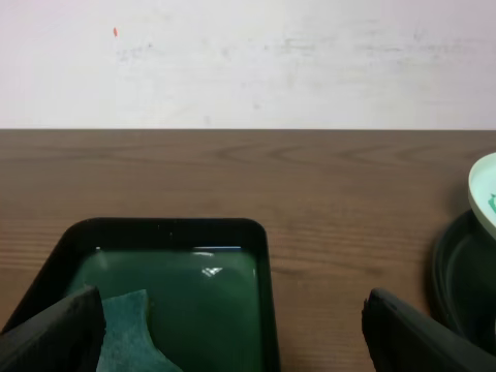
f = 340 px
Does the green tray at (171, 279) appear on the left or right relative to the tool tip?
I'd say left.
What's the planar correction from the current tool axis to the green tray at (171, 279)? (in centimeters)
Go 5.8 centimetres to the left and 14.2 centimetres down.
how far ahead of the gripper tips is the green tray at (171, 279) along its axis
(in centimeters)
I'd say 17.1 centimetres.
